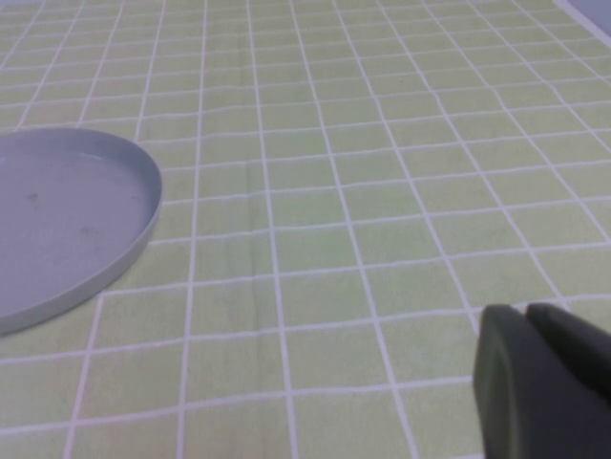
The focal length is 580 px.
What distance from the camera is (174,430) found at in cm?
26.7

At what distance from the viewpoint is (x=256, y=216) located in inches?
15.13

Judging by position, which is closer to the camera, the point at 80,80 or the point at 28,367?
the point at 28,367

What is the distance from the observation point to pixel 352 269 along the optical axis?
1.126 feet

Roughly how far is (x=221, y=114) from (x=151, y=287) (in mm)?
209

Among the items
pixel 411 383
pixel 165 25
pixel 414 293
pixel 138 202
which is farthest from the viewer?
pixel 165 25

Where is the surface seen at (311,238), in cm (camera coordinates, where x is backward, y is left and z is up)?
(-36.6, -0.5, 0.2)

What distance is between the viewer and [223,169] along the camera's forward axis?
0.429m

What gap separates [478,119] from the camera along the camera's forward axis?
1.548 ft

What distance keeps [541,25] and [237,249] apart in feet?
1.477

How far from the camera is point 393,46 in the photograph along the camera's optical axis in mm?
589

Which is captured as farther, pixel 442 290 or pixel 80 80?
pixel 80 80

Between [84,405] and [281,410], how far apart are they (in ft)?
0.309

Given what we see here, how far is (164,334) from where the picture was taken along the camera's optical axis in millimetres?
310

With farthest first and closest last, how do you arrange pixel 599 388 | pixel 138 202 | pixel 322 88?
pixel 322 88 → pixel 138 202 → pixel 599 388

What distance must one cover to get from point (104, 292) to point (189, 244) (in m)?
0.059

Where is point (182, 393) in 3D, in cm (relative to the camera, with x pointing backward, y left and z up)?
(-28.2, 5.9, -7.3)

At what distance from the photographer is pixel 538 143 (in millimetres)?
441

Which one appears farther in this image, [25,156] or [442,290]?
[25,156]

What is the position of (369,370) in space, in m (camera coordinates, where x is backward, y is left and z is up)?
(-0.289, -0.033, -0.064)

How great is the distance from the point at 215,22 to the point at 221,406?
1.649 ft

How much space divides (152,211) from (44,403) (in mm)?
141

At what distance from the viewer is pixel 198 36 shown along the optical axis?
0.626 metres
